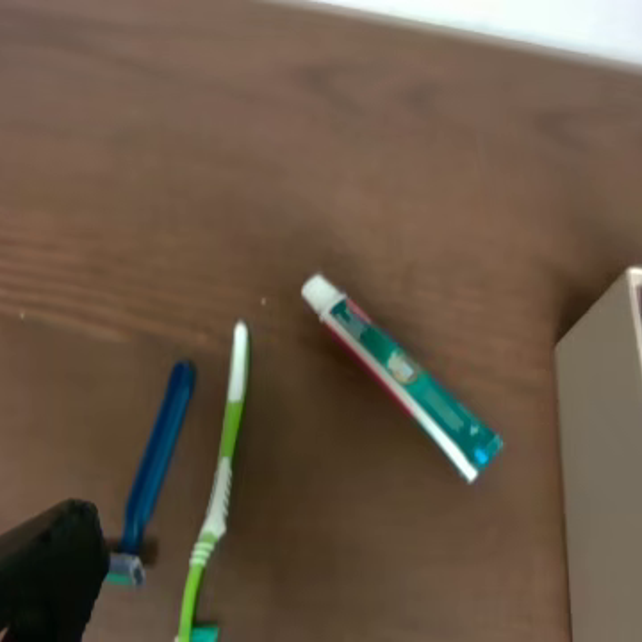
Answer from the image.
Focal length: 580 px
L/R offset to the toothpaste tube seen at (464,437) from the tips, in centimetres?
Right 5.5 centimeters.
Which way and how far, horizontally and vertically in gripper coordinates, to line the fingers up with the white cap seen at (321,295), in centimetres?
Left 2.5 centimeters / down 6.3 centimeters.
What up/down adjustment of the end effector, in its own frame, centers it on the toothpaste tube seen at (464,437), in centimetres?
Down 12.5 centimeters.
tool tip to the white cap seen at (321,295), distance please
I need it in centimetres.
25.0 centimeters.
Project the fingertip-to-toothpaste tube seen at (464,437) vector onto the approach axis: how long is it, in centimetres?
18.8 centimeters.
